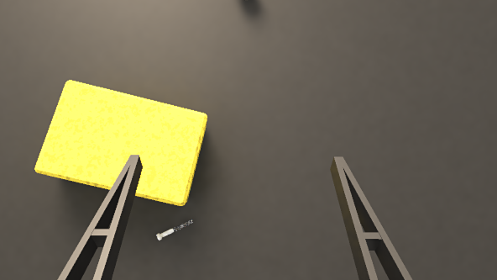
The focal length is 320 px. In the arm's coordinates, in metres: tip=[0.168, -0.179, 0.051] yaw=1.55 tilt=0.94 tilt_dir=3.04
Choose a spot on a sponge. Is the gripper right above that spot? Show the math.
Sponge: at (117, 132)
Going straight down, the gripper lands at: (215, 177)
Offset right in the picture ≈ -0.067 m
Offset up in the picture ≈ 0.026 m
Picture right, in the arm's axes = (cos(yaw), sin(yaw)) = (cos(1.55), sin(1.55)) = (0.021, 1.000)
Picture up, in the arm's axes = (-sin(yaw), cos(yaw)) = (-1.000, 0.021)
Move = offset right × picture right + offset up × picture up = -0.067 × (0.021, 1.000) + 0.026 × (-1.000, 0.021) = (-0.027, -0.066) m
New position = tip + move = (0.168, -0.179) + (-0.027, -0.066) = (0.141, -0.245) m
Length of the move = √((-0.027)² + (-0.066)²) = 0.071 m
Lined up (within 0.02 m)? 0.071 ≥ 0.02, so no
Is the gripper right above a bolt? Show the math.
Bolt: at (173, 229)
Going straight down, the gripper lands at: (215, 177)
Offset right in the picture ≈ -0.030 m
Offset up in the picture ≈ -0.039 m
Picture right, in the arm's axes = (cos(yaw), sin(yaw)) = (cos(1.55), sin(1.55)) = (0.021, 1.000)
Picture up, in the arm's axes = (-sin(yaw), cos(yaw)) = (-1.000, 0.021)
Move = offset right × picture right + offset up × picture up = -0.030 × (0.021, 1.000) + (-0.039) × (-1.000, 0.021) = (0.038, -0.031) m
New position = tip + move = (0.168, -0.179) + (0.038, -0.031) = (0.206, -0.210) m
Length of the move = √(0.038² + (-0.031)²) = 0.049 m
Lined up (within 0.02 m)? 0.049 ≥ 0.02, so no
